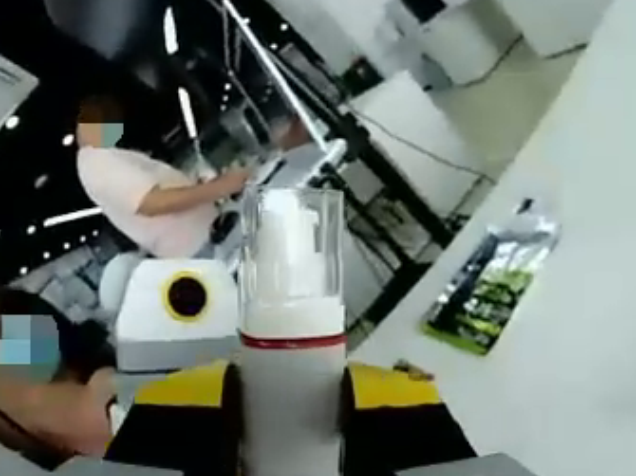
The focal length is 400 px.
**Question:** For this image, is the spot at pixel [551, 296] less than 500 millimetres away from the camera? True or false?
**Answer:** True

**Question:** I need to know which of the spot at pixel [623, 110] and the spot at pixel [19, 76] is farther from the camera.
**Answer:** The spot at pixel [19, 76]

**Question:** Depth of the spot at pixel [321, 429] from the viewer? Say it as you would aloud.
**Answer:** One hundred seven millimetres

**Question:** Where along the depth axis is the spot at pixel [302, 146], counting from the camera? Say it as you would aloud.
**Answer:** Six hundred twenty-one millimetres

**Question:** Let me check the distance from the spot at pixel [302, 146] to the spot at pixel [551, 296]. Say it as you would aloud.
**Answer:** Four hundred thirty-six millimetres

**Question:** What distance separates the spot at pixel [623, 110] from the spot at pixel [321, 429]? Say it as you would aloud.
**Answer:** Five hundred four millimetres

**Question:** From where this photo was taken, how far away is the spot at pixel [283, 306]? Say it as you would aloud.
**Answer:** One hundred two millimetres

